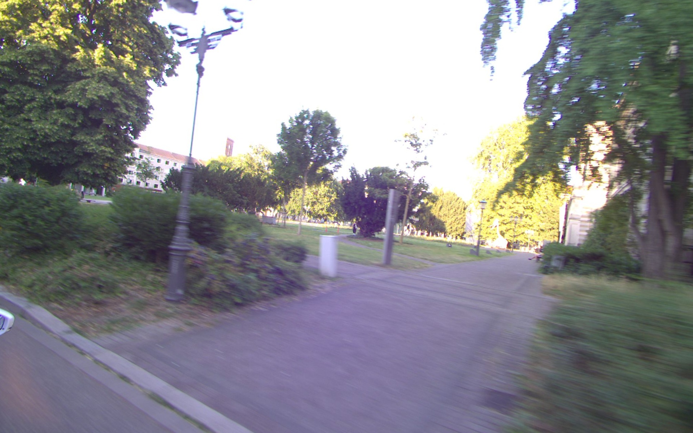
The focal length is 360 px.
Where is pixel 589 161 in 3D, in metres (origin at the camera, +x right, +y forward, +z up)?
(5.78, 8.54, 1.50)

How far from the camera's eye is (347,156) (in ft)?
72.4

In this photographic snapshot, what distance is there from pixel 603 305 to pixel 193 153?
4914 mm

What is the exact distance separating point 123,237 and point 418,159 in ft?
71.4

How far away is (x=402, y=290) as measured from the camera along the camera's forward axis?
7517 millimetres

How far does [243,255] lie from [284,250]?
1980 millimetres

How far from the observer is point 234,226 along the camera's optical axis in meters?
8.35

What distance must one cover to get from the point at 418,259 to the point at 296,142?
8.96 meters

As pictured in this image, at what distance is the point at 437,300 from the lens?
6832 millimetres

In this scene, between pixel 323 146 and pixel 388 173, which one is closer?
pixel 323 146

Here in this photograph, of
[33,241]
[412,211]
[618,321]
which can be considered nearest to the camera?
[618,321]

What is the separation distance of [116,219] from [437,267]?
10527 millimetres

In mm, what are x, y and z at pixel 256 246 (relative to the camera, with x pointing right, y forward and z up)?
(-1675, 6537, -356)

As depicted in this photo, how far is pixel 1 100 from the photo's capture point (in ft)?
65.5

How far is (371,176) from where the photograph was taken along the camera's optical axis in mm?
29985

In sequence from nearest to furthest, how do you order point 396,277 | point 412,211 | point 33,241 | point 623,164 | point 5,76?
point 33,241
point 396,277
point 623,164
point 5,76
point 412,211

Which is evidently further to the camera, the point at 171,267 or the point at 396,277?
the point at 396,277

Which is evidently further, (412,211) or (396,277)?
(412,211)

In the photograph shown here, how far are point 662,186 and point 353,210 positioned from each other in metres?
21.7

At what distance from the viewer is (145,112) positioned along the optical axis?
24866 mm

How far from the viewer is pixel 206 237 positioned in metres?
6.09

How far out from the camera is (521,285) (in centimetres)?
1022

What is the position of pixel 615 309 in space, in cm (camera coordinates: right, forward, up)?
(229, 305, -68)
